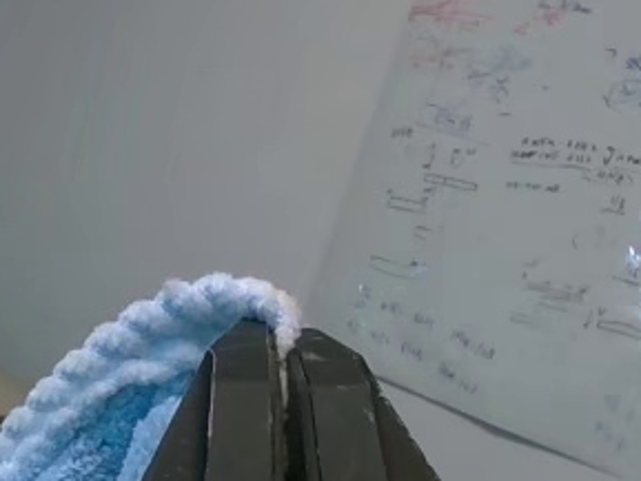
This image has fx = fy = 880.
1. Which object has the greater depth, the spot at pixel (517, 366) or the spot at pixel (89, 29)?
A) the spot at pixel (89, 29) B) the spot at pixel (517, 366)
A
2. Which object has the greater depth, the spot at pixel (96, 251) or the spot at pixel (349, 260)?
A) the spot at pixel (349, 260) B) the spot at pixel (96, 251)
B
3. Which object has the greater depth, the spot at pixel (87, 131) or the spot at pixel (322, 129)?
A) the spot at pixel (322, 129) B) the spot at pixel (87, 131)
B
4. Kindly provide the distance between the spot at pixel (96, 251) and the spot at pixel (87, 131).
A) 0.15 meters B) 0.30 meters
B
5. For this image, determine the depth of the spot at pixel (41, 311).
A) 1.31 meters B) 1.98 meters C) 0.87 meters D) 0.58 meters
B
